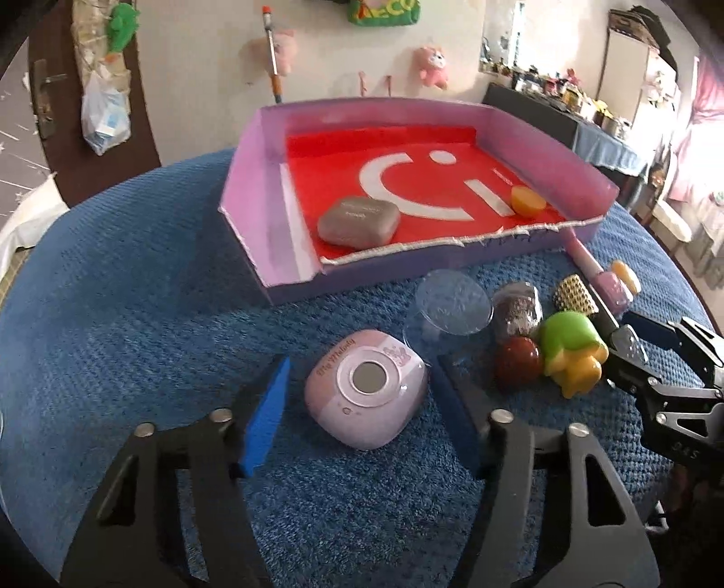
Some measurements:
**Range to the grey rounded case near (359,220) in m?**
0.18 m

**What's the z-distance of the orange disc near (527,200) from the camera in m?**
0.22 m

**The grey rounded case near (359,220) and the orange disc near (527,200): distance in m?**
0.17 m

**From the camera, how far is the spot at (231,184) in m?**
0.12 m

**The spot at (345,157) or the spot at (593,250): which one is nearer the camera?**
The spot at (593,250)

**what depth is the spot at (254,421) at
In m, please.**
0.07 m

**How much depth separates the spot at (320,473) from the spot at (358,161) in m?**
0.18 m

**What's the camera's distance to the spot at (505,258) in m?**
0.19 m

